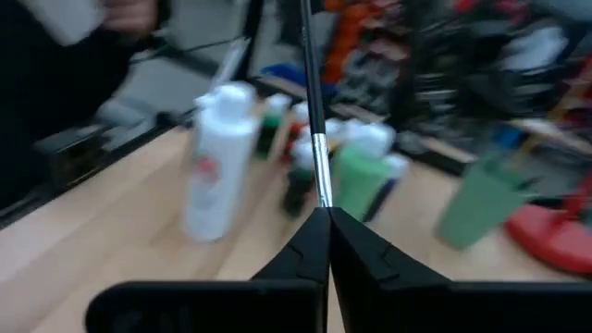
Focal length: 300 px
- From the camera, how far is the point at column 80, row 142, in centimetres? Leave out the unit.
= 30.5
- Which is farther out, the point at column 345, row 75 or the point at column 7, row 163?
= point at column 345, row 75
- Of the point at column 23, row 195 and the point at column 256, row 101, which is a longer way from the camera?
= point at column 256, row 101
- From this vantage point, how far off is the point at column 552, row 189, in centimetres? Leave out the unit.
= 304.2
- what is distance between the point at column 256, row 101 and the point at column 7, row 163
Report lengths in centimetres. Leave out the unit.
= 42.5
